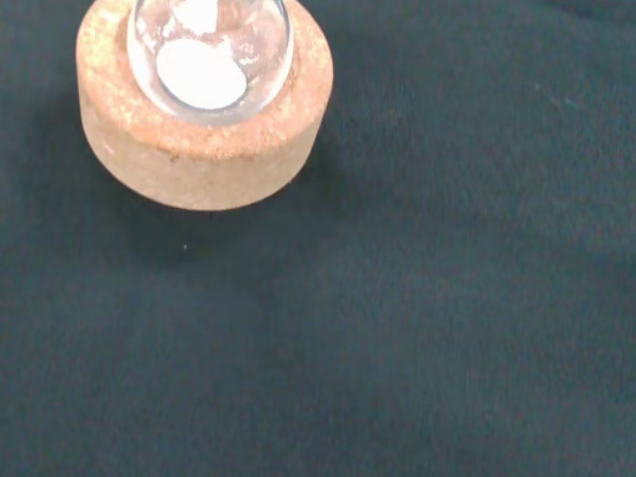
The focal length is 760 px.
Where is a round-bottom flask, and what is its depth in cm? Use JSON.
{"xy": [209, 26], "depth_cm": 21.3}
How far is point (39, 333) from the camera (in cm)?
21.1
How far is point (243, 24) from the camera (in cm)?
21.7
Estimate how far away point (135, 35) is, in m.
0.223
